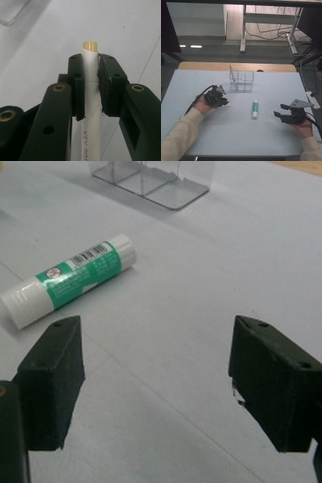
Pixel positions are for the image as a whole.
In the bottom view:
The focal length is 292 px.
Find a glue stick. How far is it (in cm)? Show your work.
Location: (69, 279)
Endpoints: (9, 311), (133, 245)
Span in pixels = √((133 - 9)² + (311 - 245)²) = 140 px
Real span ≈ 9.5 cm
Depth = focal length · real span / span in pixels = 292 · 9.5 / 140 = 19.8 cm
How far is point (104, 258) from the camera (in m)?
0.198
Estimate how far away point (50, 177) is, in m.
0.332
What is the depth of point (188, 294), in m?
0.204
